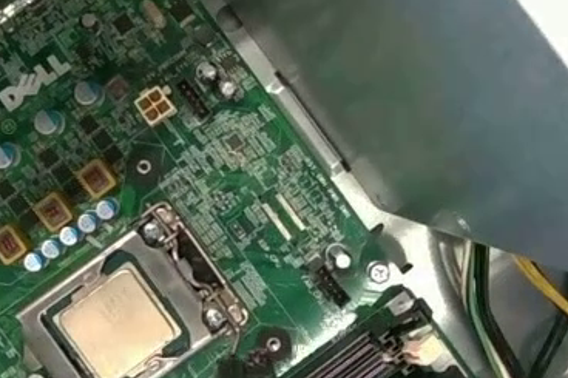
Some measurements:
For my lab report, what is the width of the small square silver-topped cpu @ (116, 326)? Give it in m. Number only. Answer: 0.034
